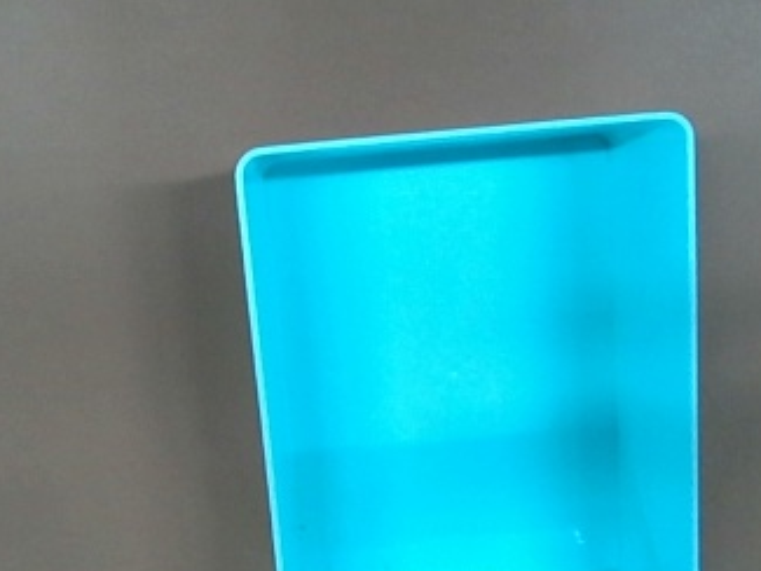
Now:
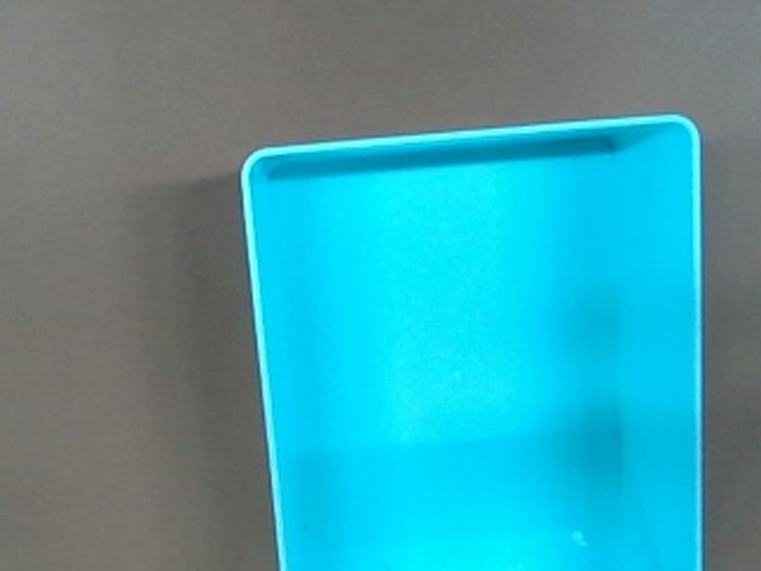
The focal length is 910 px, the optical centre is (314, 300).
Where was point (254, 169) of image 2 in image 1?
[248, 168]
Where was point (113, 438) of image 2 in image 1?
[110, 438]
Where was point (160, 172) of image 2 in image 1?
[155, 171]
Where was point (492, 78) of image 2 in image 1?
[487, 76]
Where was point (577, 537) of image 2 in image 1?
[574, 535]
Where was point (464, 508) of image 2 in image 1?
[462, 507]
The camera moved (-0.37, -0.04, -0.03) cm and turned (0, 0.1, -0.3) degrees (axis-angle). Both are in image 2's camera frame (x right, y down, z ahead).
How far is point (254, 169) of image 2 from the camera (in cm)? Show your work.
Match in image 1: (248, 168)
Lens distortion: small
Without the rotation = (248, 168) rotated by (0, -0.1, 0.3) degrees = (247, 168)
Shift in x = 247 - 254 = -7 px, too small to triangulate
Depth ≈ 47.5 cm
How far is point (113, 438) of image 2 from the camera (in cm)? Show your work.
Match in image 1: (110, 438)
Lens distortion: small
Without the rotation = (110, 438) rotated by (0, -0.1, 0.3) degrees = (108, 437)
Shift in x = 108 - 113 = -5 px, too small to triangulate
Depth ≈ 60.2 cm
